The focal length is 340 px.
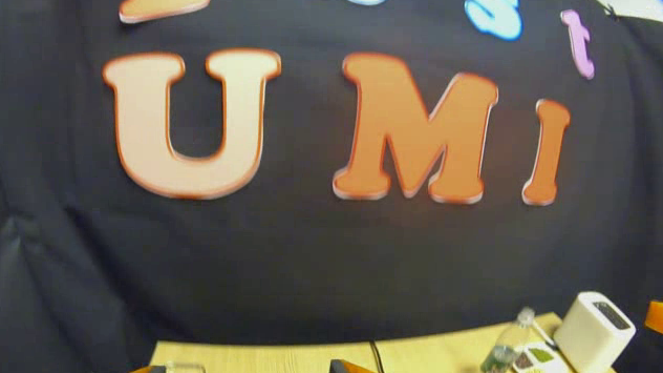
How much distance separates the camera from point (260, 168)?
60.2 centimetres

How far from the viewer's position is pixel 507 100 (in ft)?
2.28

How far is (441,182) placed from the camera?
67.8 centimetres

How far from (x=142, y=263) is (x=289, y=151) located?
405 mm

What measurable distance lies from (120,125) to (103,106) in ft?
0.20

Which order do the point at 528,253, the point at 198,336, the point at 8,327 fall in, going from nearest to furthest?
the point at 8,327
the point at 198,336
the point at 528,253

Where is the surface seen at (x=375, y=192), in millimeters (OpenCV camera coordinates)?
(85, 12, 645)

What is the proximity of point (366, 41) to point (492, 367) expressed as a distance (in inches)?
29.25

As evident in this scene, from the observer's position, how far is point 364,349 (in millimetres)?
674

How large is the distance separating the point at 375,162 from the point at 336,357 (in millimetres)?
464

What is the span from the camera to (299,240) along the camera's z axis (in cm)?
64.6

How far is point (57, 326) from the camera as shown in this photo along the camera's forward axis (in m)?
0.54

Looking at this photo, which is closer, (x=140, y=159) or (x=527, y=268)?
(x=140, y=159)

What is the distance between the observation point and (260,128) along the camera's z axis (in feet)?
1.92

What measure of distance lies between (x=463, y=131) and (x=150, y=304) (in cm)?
80.9

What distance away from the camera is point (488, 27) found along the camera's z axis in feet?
2.10

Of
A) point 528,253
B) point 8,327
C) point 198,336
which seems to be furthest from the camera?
point 528,253

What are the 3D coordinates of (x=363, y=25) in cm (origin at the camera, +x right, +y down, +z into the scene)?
(8.1, -34.7, 57.9)

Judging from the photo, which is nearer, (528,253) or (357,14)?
(357,14)

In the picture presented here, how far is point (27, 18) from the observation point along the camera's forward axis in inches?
15.83

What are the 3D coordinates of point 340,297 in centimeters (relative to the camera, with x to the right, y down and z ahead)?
(2.8, 27.1, 69.6)

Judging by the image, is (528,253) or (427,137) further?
(528,253)

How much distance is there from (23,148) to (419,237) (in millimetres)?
863
